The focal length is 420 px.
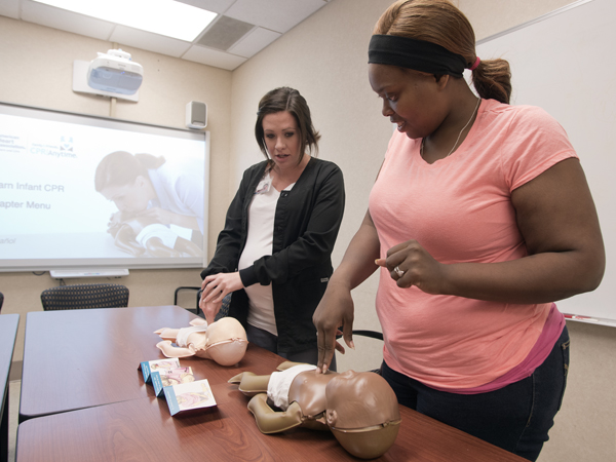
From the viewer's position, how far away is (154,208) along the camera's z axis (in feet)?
13.8

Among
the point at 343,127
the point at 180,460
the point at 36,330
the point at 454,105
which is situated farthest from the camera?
the point at 343,127

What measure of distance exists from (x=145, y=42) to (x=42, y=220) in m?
1.90

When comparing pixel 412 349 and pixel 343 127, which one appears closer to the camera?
pixel 412 349

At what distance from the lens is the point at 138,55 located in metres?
4.18

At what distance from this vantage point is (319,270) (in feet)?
5.07

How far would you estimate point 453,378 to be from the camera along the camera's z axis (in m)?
0.78

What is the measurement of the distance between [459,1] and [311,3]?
130cm

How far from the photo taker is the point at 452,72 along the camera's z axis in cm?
79

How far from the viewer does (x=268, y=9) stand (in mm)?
3355

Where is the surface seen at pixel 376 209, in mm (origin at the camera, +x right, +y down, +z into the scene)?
(151, -47, 933)

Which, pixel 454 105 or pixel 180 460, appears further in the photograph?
pixel 454 105

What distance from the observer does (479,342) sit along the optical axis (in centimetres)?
77

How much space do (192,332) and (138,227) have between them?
3145 millimetres

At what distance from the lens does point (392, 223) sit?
2.89 ft

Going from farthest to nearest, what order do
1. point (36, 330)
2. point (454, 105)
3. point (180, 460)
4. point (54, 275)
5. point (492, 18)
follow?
1. point (54, 275)
2. point (492, 18)
3. point (36, 330)
4. point (454, 105)
5. point (180, 460)

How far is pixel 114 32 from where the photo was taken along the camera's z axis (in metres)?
3.82

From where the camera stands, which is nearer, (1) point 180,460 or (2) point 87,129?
(1) point 180,460

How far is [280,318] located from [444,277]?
0.87 meters

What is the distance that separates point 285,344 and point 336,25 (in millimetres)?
2602

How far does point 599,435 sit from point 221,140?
13.4 feet

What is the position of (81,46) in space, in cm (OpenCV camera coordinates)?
(-208, -170, 388)

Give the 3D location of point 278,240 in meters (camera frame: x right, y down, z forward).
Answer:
(-0.11, 0.04, 1.52)
